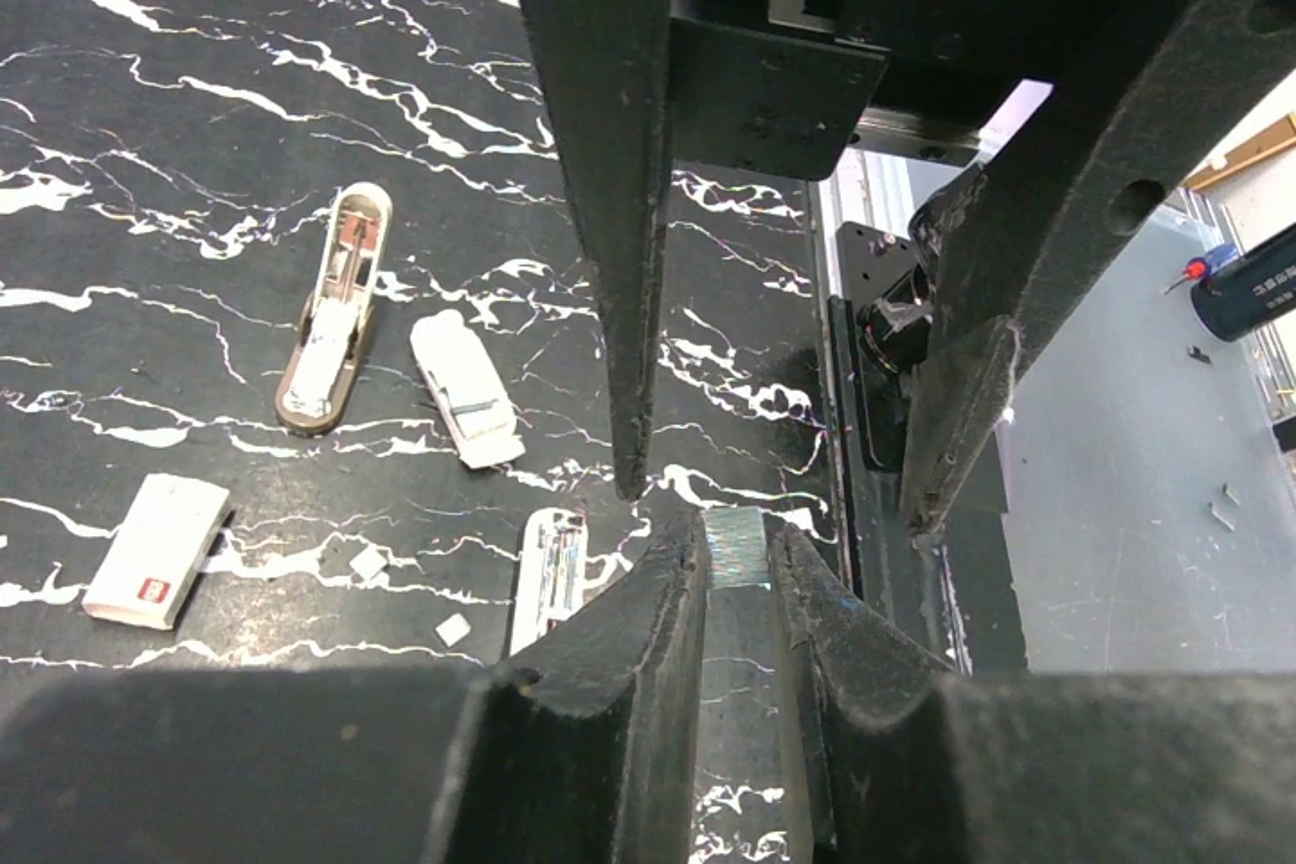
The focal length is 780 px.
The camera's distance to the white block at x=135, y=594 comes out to 0.281 m.
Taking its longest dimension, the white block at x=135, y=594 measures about 0.056 m.
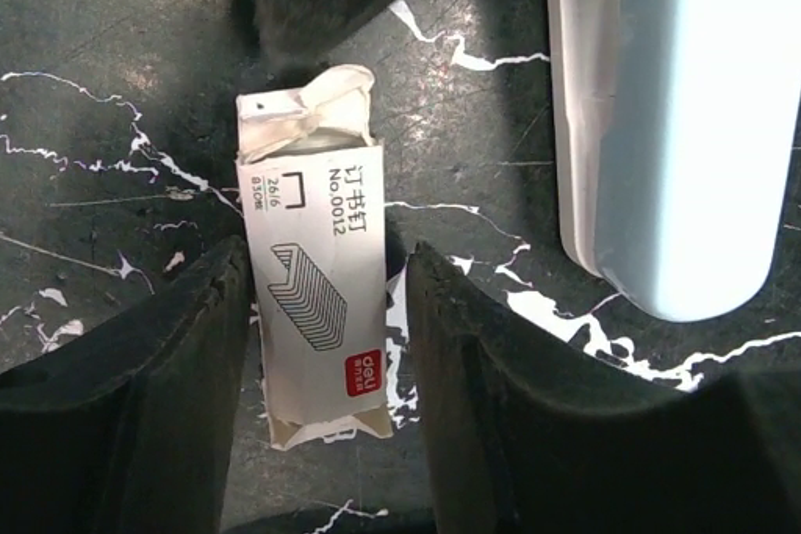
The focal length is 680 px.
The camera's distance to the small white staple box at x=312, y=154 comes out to 0.127 m.
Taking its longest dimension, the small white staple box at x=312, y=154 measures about 0.070 m.
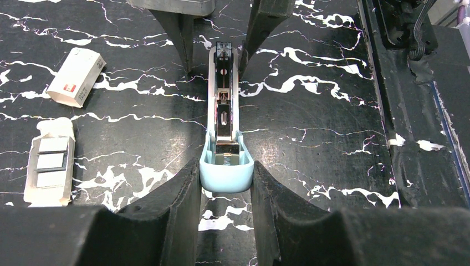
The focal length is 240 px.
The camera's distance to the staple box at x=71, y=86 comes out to 0.216 m.
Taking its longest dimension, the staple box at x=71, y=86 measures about 0.058 m.
